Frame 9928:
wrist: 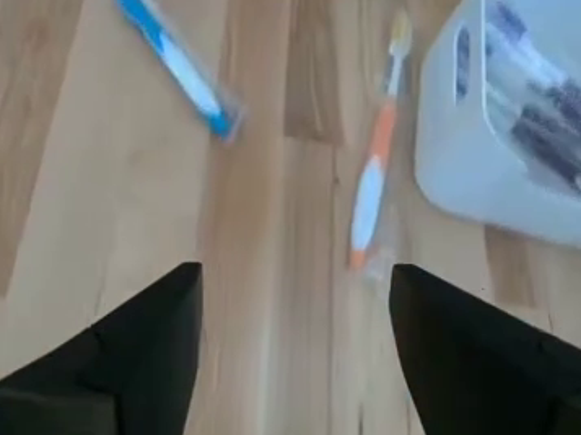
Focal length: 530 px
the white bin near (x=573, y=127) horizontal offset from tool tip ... Right 0.181 m.
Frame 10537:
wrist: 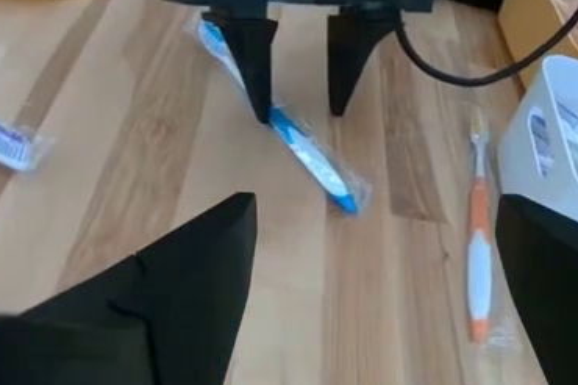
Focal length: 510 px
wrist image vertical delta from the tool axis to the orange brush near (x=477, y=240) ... Down 0.127 m.
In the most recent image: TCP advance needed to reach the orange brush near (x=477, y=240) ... 0.185 m.
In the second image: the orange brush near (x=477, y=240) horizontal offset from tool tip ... Right 0.084 m.
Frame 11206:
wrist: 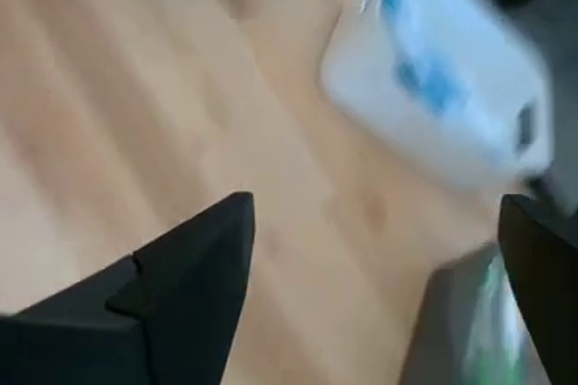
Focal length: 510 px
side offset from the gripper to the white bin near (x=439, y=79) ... Right 0.079 m.
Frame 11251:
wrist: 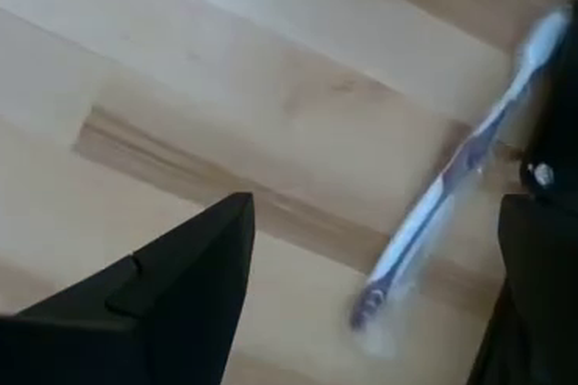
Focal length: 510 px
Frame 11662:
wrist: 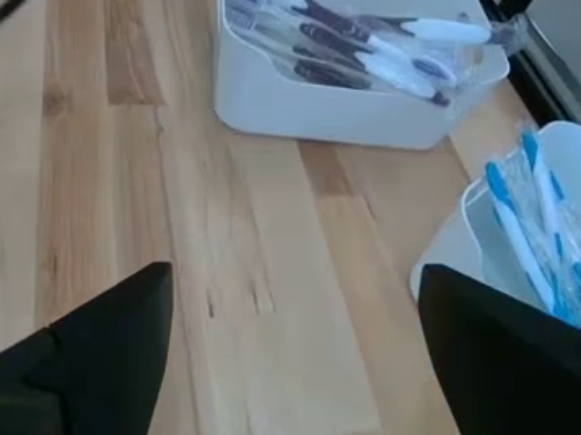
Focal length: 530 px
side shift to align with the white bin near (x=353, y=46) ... Right 0.064 m.
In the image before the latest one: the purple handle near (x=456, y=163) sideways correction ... Right 0.053 m.
